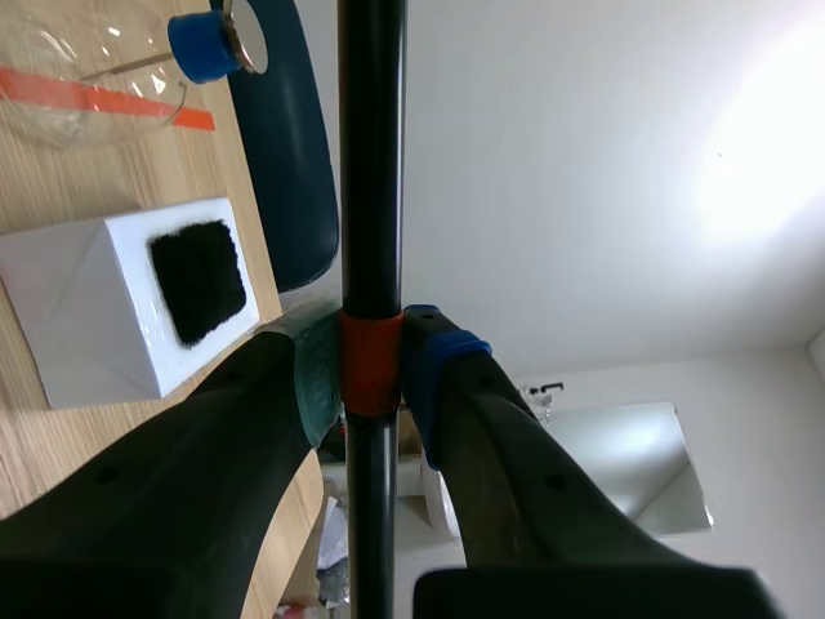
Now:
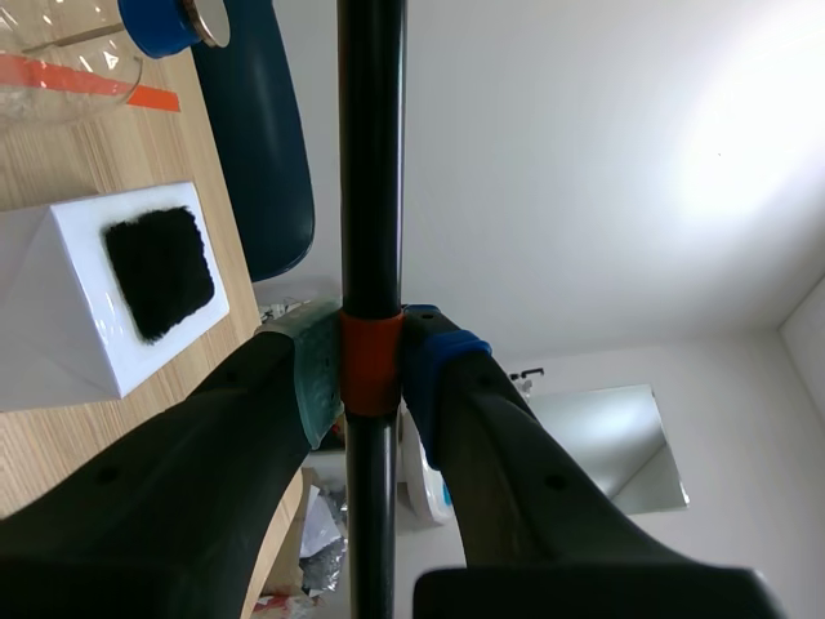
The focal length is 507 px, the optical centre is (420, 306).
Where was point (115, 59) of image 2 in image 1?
[162, 85]
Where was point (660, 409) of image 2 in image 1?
[683, 427]
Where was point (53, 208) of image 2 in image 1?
[107, 221]
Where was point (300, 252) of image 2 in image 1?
[325, 264]
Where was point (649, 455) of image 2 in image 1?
[672, 475]
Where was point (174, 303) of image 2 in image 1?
[210, 311]
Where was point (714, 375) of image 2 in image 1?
[739, 393]
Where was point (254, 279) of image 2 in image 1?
[280, 289]
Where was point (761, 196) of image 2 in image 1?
[786, 212]
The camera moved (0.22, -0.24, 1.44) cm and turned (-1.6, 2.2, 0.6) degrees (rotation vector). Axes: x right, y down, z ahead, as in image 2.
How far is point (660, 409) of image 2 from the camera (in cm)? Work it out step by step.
Match in image 1: (683, 427)
Lens distortion: small
With the camera's turn undone = (683, 427) rotated by (1.6, -2.2, -0.6) degrees = (658, 407)
Disparity in x = 658 − 660 = -2 px, too small to triangulate
Depth ≈ 243.2 cm
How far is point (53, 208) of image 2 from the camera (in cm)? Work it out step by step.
Match in image 1: (107, 221)
Lens distortion: small
With the camera's turn undone = (107, 221) rotated by (1.6, -2.2, -0.6) degrees = (77, 208)
Disparity in x = 77 − 53 = 24 px
Pixels from centre = 77 − 420 = -343 px
Depth = (focal length × move right − pixels from centre × move ahead) ÷ disparity = (507 × 0.22 − (-343) × 1.44) ÷ 24 = (111.54 − (-493.92)) ÷ 24 = 605.46 ÷ 24 = 25.2 cm
